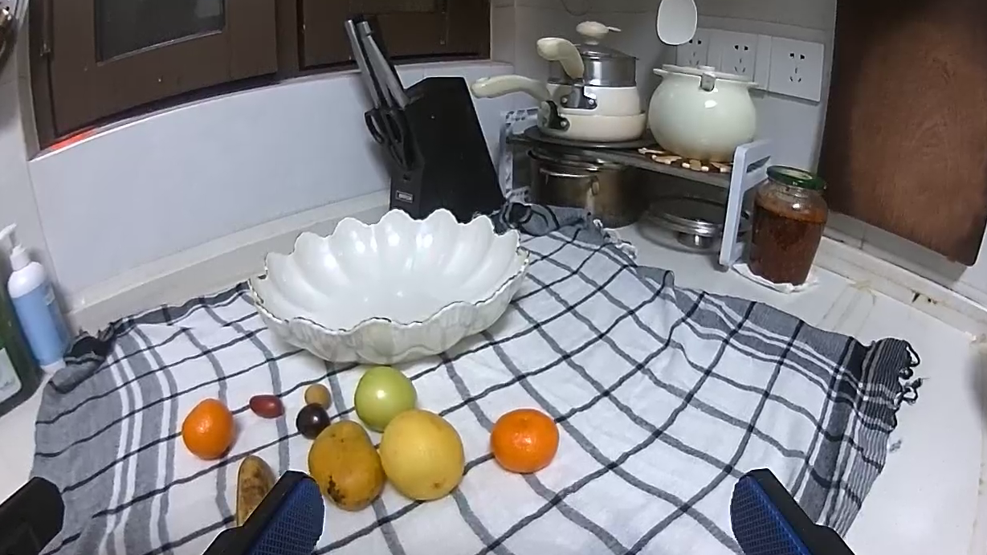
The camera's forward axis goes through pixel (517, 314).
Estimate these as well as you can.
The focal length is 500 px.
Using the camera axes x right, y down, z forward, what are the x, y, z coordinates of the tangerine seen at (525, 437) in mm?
[0, 72, 323]

